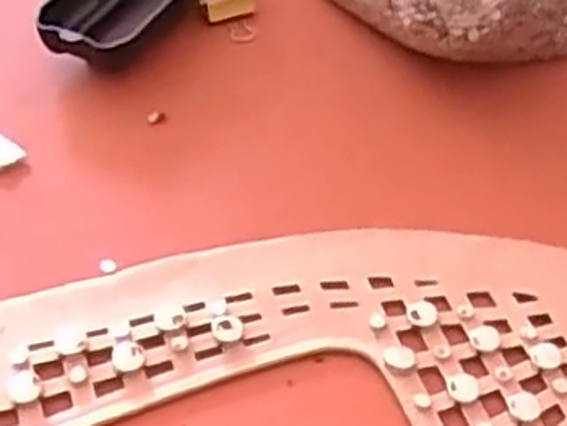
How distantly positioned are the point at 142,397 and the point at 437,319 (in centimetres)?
11.5

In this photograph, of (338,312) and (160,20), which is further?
(160,20)

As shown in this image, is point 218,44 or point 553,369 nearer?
point 553,369

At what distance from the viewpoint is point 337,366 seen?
37.8cm

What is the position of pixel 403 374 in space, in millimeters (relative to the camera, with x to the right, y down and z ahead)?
(45, 60, 370)

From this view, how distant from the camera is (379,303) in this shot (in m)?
0.395

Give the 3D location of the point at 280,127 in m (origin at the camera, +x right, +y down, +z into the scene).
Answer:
(-0.002, -0.044, 0.511)

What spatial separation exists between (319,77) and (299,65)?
1.2cm

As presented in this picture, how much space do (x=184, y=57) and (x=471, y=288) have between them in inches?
8.14

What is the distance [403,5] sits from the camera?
1.490ft

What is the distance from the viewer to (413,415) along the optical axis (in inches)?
14.04

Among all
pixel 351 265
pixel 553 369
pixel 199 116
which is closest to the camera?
pixel 553 369

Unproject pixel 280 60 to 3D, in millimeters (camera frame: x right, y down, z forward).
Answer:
(-2, -81, 527)

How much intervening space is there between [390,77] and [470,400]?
8.12 inches

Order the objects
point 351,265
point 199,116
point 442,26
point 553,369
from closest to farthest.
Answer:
point 553,369
point 351,265
point 442,26
point 199,116

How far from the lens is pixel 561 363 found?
0.369 meters

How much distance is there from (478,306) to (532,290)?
2.3 centimetres

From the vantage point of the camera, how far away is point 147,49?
0.505 metres

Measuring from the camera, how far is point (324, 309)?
0.395 metres

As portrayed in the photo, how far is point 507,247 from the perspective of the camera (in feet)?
1.340

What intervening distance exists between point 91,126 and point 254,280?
0.478 ft

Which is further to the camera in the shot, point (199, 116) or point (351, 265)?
point (199, 116)

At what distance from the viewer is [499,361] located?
37.2 centimetres
